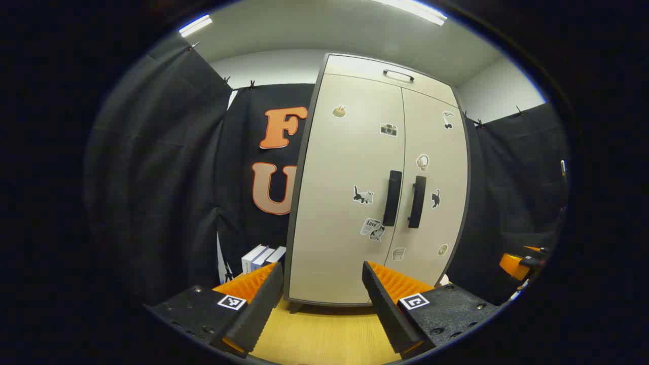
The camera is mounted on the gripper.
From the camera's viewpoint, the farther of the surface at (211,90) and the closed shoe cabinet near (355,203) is the surface at (211,90).
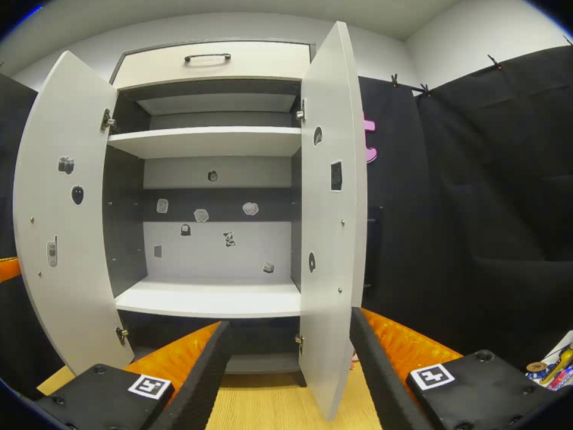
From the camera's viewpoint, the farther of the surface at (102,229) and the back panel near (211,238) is the back panel near (211,238).
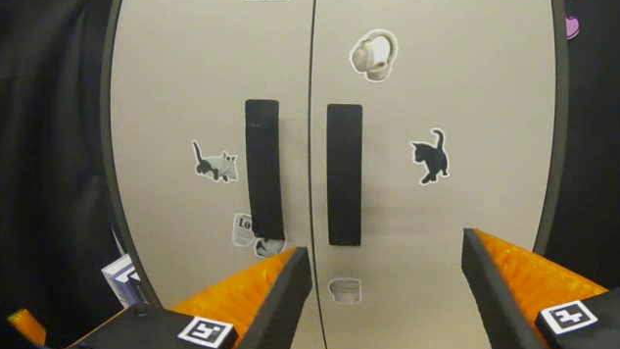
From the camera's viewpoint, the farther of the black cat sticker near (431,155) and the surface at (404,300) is the surface at (404,300).
